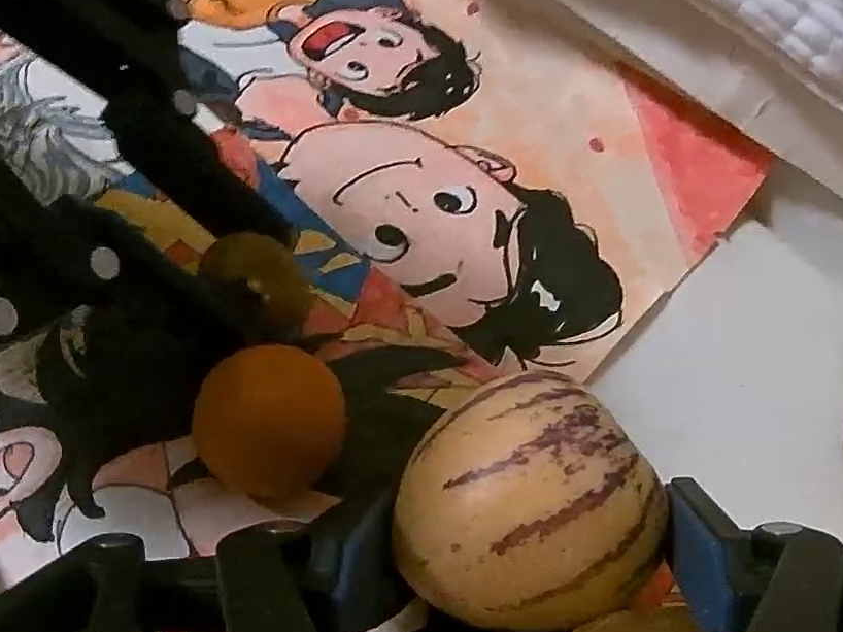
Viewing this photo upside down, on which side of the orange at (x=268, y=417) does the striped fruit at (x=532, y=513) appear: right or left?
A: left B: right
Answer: A
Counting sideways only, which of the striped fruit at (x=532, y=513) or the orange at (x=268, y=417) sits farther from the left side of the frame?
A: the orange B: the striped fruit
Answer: B
